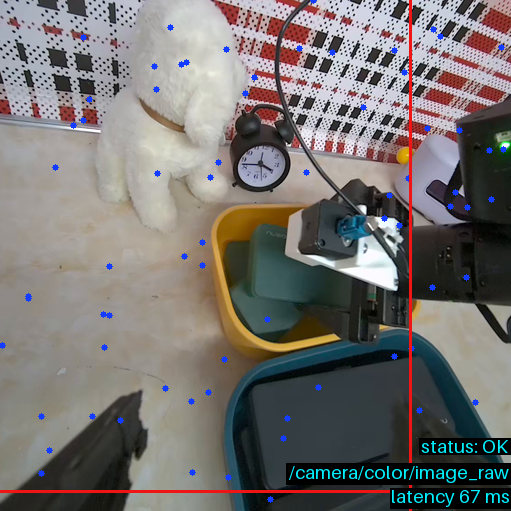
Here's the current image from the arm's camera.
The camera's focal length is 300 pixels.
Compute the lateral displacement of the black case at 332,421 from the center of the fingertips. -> 0.057m right or so.
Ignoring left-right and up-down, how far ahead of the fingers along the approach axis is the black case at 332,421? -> Roughly 0.098m.
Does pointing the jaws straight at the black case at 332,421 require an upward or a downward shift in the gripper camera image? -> Should be down.
